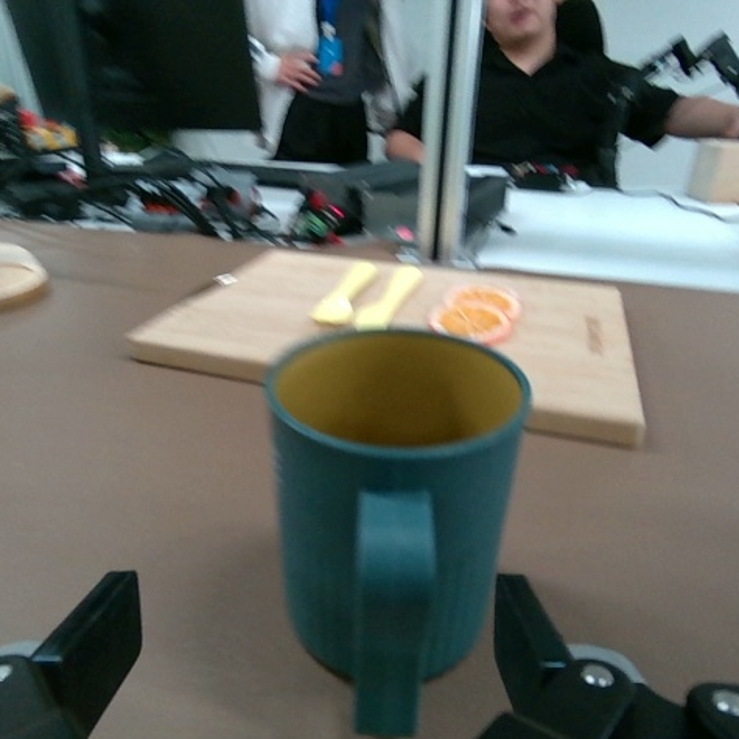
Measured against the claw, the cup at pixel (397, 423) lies right.
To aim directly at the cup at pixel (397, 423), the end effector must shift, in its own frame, up.
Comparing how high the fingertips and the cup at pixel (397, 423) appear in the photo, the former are lower.
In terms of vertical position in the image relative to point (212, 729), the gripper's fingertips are further up.
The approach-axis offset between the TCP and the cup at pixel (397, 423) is 7 centimeters.
